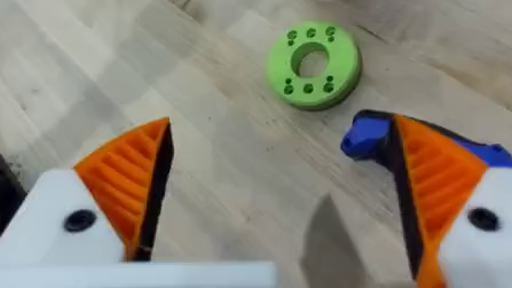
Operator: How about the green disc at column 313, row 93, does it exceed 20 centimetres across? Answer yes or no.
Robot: No
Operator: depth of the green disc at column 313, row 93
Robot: 0.383 metres
